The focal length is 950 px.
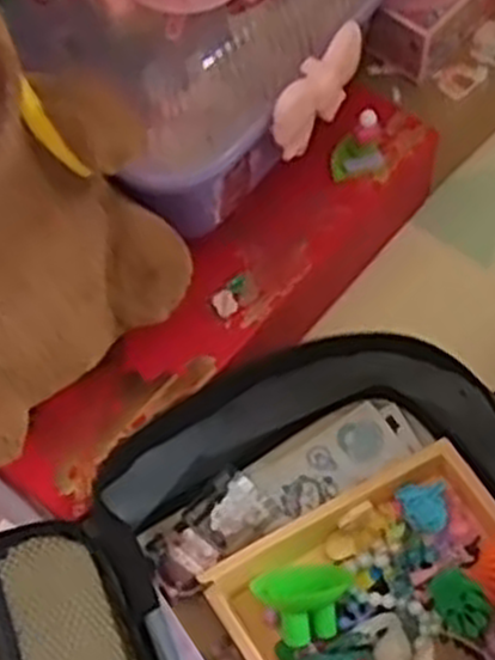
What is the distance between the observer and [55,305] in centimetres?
46.2

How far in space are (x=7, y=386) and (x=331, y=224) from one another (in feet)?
0.744

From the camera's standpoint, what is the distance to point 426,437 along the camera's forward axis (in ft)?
1.895

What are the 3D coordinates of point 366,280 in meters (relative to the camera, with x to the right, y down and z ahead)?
(0.081, -0.033, 0.653)

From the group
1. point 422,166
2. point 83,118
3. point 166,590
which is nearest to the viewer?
point 83,118

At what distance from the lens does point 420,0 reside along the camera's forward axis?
614 mm

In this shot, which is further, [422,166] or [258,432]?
[422,166]

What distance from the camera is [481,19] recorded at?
65.7 cm

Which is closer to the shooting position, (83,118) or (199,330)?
(83,118)

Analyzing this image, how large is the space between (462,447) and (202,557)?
0.166 meters

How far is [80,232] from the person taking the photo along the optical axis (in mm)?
461

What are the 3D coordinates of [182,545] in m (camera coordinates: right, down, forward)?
(-0.037, 0.121, 0.524)

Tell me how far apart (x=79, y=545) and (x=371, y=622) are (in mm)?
165

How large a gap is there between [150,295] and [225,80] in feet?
0.437

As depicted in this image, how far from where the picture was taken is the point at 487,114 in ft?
2.172

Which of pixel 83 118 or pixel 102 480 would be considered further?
pixel 102 480

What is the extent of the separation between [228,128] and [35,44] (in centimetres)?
11.6

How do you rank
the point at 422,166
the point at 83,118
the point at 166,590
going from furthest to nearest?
the point at 422,166
the point at 166,590
the point at 83,118

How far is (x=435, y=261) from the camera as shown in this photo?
64.2 centimetres

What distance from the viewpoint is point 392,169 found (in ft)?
1.975

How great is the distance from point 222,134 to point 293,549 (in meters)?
0.235

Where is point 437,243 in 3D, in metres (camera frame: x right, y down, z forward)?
(0.127, -0.057, 0.645)

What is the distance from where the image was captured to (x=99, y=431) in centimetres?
52.1
